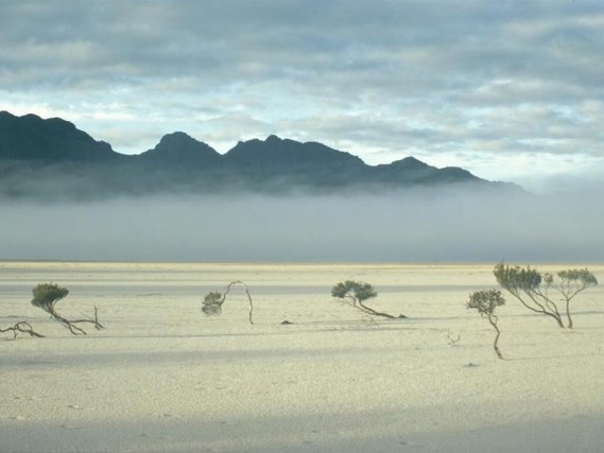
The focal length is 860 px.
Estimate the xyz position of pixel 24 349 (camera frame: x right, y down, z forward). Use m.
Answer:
(-5.92, 2.63, 18.35)

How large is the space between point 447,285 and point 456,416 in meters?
44.0

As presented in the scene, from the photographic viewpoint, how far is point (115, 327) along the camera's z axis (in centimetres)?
2384

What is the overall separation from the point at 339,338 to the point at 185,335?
3884 mm

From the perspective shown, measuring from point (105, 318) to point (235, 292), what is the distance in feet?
59.5

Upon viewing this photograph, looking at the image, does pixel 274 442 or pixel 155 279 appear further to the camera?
pixel 155 279

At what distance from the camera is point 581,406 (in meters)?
12.1

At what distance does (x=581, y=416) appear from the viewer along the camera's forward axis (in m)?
11.5

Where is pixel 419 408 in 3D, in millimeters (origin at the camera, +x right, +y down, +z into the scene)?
(1622, 2514, 11883)

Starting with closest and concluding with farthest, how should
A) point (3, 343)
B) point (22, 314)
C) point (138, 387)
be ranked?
point (138, 387) → point (3, 343) → point (22, 314)

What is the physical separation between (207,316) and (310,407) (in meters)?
15.7

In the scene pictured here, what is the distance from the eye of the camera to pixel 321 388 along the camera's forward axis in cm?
1350

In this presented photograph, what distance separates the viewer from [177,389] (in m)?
13.3

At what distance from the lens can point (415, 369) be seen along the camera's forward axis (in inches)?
611

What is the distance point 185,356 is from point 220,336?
3.96m

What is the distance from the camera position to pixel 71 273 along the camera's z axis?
256 ft

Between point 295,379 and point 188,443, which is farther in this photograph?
point 295,379

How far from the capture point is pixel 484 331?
22.4m

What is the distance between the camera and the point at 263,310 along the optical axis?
3075 centimetres

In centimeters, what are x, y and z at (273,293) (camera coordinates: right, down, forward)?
(-147, 343, 4418)

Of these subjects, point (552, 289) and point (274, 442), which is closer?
point (274, 442)

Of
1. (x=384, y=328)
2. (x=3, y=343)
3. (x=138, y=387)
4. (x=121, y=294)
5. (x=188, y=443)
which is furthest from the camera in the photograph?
(x=121, y=294)

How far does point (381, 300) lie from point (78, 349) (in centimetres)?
2032
